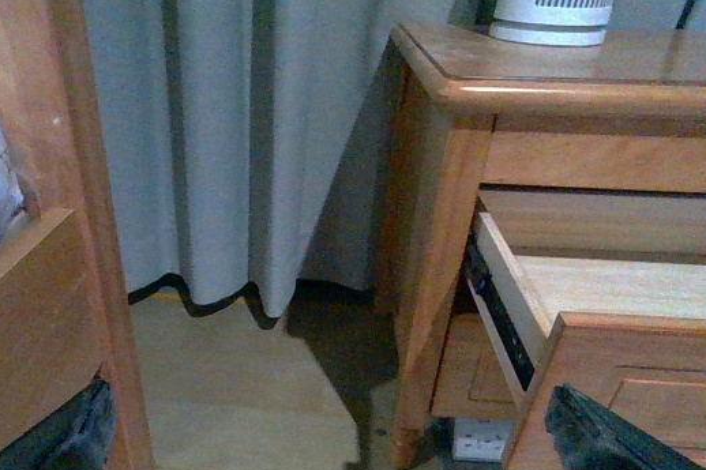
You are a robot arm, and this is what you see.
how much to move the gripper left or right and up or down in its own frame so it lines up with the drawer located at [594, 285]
25.5 cm right, 15.4 cm down
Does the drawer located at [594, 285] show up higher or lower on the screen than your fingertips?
higher
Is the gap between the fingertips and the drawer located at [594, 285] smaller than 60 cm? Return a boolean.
true
